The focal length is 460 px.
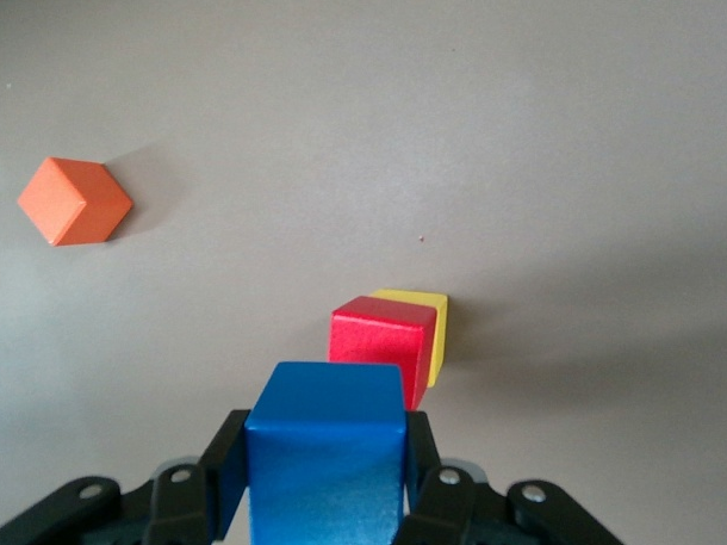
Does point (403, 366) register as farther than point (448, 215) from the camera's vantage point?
No

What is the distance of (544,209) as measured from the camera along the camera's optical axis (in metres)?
0.29

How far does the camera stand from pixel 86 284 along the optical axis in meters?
0.41

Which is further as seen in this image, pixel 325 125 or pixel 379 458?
pixel 325 125

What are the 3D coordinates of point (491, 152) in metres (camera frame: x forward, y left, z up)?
(0.298, -0.083, 0.078)

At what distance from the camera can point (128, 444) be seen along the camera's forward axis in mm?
415

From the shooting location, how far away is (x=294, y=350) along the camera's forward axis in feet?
1.17

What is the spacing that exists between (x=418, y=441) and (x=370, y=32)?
27.7 cm

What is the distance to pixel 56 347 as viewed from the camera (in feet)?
1.40

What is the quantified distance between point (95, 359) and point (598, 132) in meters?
0.44

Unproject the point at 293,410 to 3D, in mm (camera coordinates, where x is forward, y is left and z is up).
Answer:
(148, 22, -44)

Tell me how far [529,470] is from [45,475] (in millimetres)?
451

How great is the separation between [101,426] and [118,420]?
0.02 meters

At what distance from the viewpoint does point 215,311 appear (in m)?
0.37

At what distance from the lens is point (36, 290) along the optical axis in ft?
1.40

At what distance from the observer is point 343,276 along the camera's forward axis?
33.7 centimetres

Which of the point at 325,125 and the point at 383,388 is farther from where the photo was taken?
the point at 325,125

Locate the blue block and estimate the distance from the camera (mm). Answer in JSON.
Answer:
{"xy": [327, 464], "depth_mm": 143}
